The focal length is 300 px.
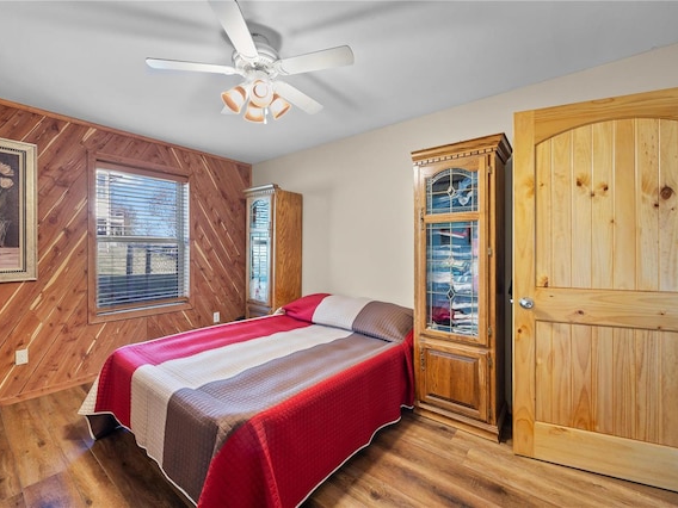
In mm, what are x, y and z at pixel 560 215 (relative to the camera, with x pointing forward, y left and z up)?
(1785, -1250, 220)

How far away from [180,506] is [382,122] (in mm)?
3087

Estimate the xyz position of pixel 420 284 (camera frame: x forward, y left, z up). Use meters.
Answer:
(2.27, -0.59, -0.22)

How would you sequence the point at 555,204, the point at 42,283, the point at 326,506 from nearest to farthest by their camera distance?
the point at 326,506
the point at 555,204
the point at 42,283

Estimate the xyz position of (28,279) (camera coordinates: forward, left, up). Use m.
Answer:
(2.42, 2.60, -0.21)

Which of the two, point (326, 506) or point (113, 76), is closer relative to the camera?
point (326, 506)

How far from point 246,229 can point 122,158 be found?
4.83 ft

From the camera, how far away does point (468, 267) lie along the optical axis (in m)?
2.13

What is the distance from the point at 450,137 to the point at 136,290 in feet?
11.3

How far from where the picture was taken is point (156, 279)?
331cm

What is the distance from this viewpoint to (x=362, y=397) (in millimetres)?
1791

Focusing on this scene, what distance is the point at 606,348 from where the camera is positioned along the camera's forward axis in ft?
5.56

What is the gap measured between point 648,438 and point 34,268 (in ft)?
14.2

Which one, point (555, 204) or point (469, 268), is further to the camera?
point (469, 268)

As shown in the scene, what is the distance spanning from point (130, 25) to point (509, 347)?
3.18m

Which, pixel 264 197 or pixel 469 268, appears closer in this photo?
pixel 469 268

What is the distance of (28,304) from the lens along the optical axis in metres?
2.43

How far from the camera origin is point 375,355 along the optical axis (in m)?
2.03

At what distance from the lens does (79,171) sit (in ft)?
8.86

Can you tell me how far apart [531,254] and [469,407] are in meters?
1.09

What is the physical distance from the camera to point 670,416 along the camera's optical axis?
1.61 m

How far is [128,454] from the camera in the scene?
1.77 m

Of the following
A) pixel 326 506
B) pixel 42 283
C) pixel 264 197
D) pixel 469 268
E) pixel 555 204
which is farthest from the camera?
pixel 264 197
